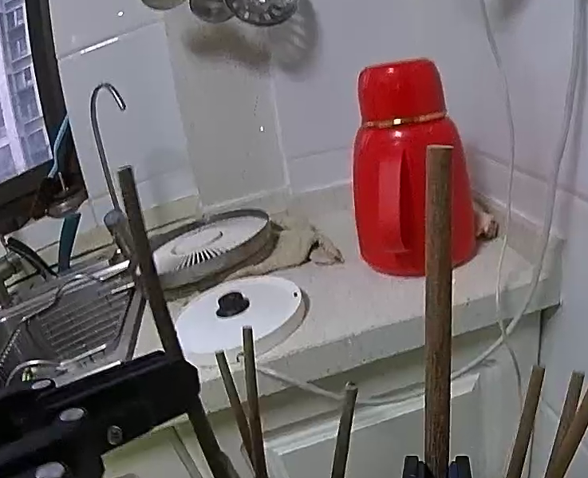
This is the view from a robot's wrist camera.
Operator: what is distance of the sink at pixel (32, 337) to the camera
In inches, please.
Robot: 27.7 inches
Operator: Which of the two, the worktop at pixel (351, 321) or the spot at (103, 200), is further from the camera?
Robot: The spot at (103, 200)
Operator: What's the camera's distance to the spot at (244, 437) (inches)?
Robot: 9.6 inches
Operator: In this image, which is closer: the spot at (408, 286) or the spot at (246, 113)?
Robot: The spot at (408, 286)
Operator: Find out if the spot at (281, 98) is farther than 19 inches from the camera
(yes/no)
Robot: Yes
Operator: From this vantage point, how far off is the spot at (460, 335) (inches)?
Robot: 19.7 inches
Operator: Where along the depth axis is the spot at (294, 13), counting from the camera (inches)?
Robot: 26.0 inches
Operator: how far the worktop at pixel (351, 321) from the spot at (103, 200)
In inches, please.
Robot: 27.4 inches
